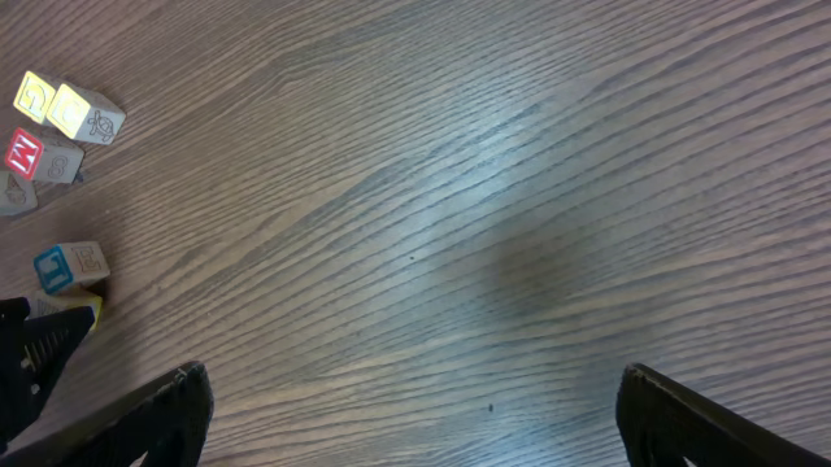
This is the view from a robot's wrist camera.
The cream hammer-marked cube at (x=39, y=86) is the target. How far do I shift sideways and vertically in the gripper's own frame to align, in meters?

The in-plane displacement from the gripper axis to the cream hammer-marked cube at (x=39, y=86) amounts to 0.270 meters left and 0.042 meters up.

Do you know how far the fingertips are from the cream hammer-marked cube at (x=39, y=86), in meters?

Around 0.366 meters to the cream hammer-marked cube at (x=39, y=86).

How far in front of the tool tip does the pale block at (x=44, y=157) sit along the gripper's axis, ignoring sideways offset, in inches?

Looks like 9.0 inches.

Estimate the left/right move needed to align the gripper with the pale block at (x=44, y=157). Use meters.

Looks like 0.273 meters left.

